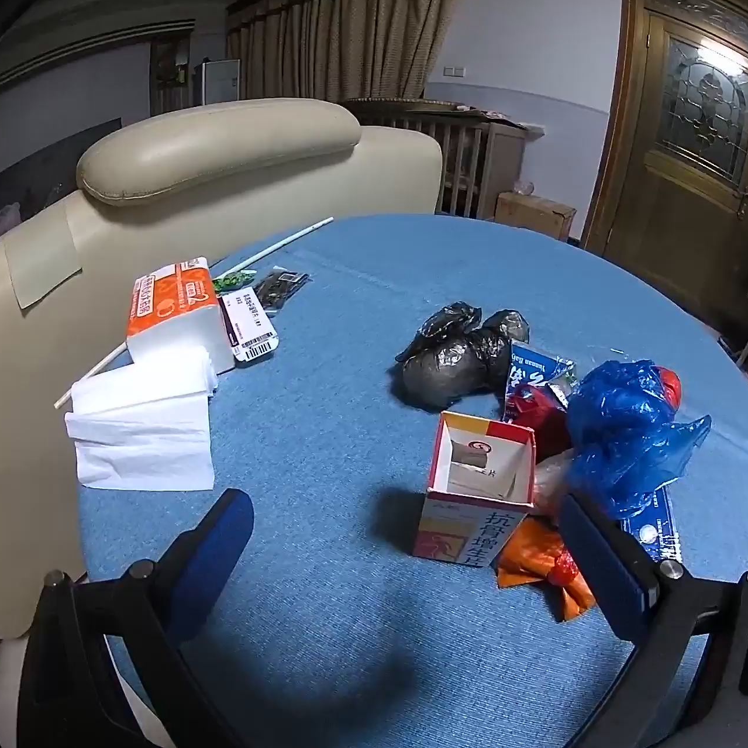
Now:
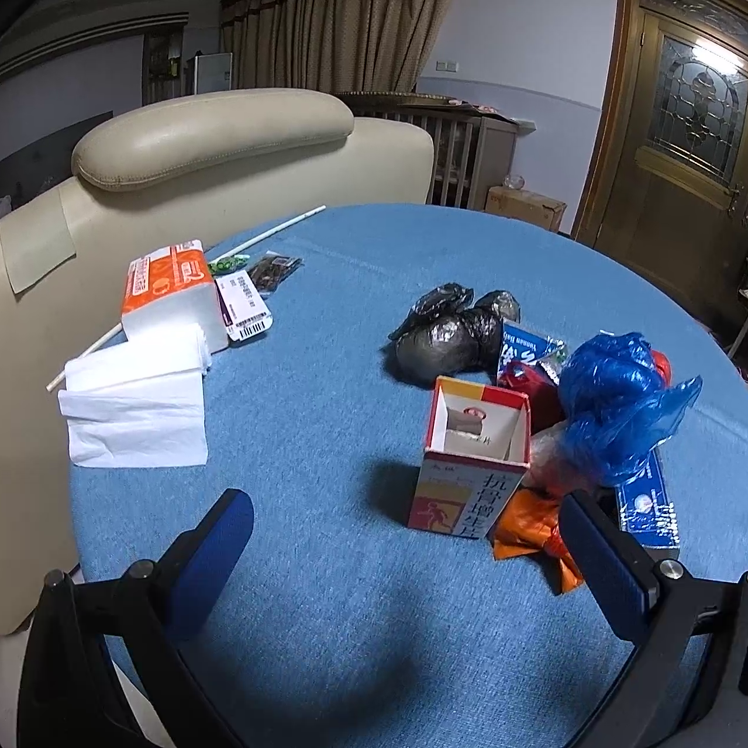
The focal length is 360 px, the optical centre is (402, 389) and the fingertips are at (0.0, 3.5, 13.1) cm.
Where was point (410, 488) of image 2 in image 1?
[414, 519]
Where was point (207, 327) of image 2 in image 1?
[212, 348]
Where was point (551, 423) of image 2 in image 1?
[558, 451]
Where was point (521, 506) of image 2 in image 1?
[526, 536]
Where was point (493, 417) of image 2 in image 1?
[498, 451]
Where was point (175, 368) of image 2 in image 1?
[181, 392]
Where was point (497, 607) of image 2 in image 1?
[499, 635]
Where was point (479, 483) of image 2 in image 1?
[482, 520]
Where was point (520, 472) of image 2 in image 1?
[524, 510]
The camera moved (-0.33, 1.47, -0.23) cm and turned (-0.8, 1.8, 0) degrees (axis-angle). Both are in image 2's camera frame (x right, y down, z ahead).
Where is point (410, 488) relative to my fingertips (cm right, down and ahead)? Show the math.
In image 1: (414, 519)
Lens distortion: too large to triangulate
Depth ≈ 22.2 cm
Right of the camera ≈ 0.5 cm
Down from the camera ≈ 6.3 cm
From the fingertips = (right, down, depth) − fingertips = (0.5, 6.3, 22.2) − (0.0, 3.5, 13.1) = (0.5, 2.8, 9.1) cm
Between the fingers? no
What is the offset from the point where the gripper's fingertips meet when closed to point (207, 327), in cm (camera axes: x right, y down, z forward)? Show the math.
In image 1: (212, 348)
Lens distortion: too large to triangulate
Depth ≈ 27.4 cm
Right of the camera ≈ -16.8 cm
Down from the camera ≈ -5.4 cm
From the fingertips = (right, down, depth) − fingertips = (-16.8, -5.4, 27.4) − (0.0, 3.5, 13.1) = (-16.8, -8.9, 14.3) cm
Between the fingers? no
